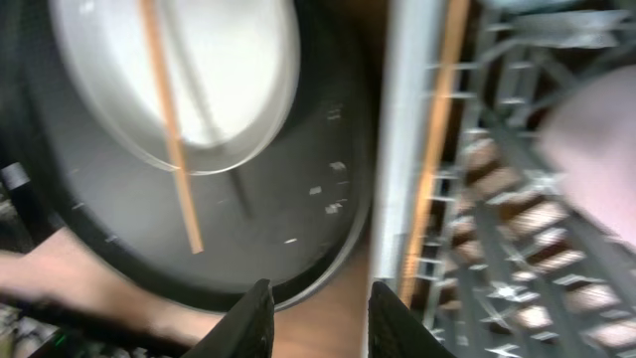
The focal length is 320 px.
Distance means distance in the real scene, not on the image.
[request] Give an estimate of the distance between the spot at <338, 40> and the spot at <108, 213>.
[reply] 30.0 centimetres
[request] Give an estimate of the distance between the spot at <608, 135> and the spot at <162, 323>.
[reply] 46.3 centimetres
[request] Give an estimate of the distance between the spot at <121, 111> and the spot at <265, 41>.
[reply] 14.3 centimetres
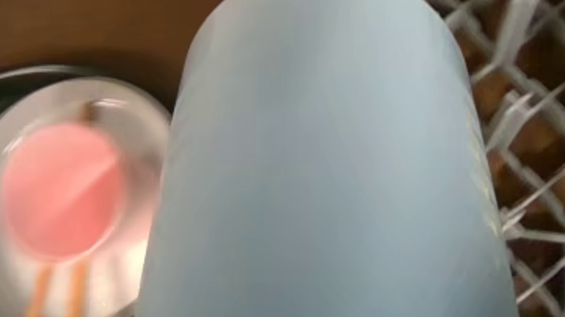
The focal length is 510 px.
[request] Give an estimate of the distance between the spot at <492, 217> and the spot at <63, 33>.
[reply] 40.5 centimetres
[request] Give an estimate of the distance between the spot at <471, 229> and the spot at <190, 292>.
[reply] 4.2 centimetres
[request] Give an estimate of the distance between the spot at <173, 269> and the spot at <281, 22>.
[reply] 4.5 centimetres
